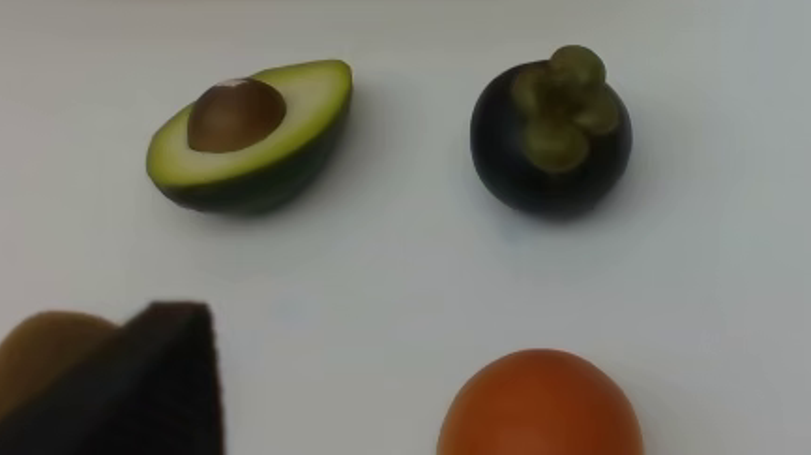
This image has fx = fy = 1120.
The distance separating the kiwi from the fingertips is 12.3 inches.
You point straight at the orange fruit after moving 0.4 inches to the left and 6.0 inches down.
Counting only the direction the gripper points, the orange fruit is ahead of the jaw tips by 6.5 inches.
